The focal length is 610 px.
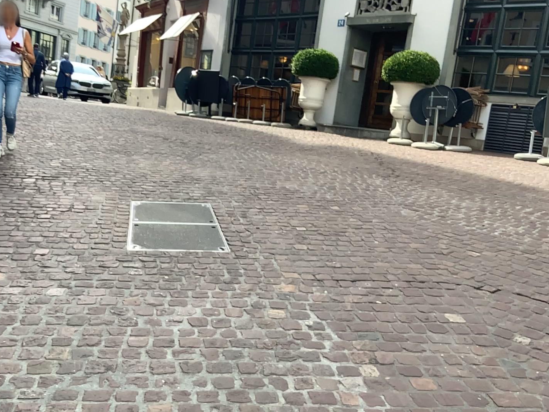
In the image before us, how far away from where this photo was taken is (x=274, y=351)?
2.68 meters

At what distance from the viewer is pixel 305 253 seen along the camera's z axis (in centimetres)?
411

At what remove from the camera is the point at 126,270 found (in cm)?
346

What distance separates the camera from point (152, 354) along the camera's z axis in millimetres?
2543

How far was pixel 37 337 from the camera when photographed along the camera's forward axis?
260cm

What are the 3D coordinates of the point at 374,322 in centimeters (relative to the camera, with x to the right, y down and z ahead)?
(50, 58, 310)

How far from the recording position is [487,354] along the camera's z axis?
2.86 metres

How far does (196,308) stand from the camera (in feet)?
10.00

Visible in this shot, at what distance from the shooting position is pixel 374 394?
2424mm

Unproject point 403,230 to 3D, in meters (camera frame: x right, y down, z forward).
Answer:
(1.02, 0.19, 4.89)

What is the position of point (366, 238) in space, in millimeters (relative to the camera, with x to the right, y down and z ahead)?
(678, 245, 4573)

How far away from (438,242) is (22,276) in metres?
2.95

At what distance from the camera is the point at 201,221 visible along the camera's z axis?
4.61 meters

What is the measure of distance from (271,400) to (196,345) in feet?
1.63
